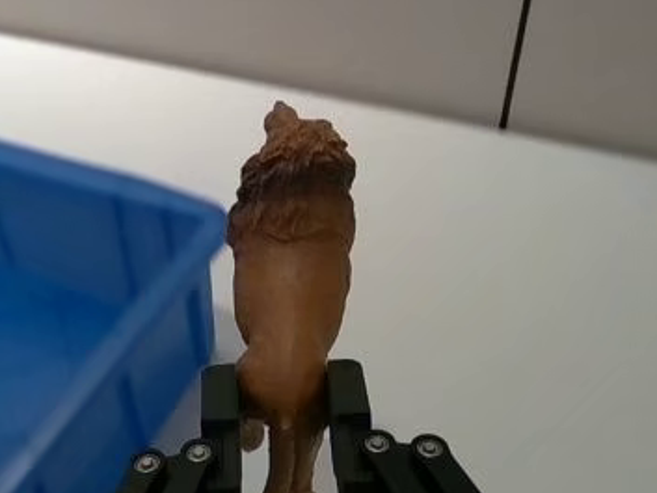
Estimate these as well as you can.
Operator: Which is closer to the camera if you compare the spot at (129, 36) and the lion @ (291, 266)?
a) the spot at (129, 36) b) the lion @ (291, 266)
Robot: b
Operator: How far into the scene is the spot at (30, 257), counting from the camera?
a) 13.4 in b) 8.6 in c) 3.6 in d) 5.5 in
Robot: a
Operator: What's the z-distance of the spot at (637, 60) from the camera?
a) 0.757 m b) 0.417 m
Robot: b
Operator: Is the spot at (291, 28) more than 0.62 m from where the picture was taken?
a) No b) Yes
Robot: a
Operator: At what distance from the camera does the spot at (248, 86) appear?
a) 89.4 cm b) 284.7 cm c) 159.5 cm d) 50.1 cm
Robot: d
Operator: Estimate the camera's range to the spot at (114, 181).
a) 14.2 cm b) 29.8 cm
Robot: b
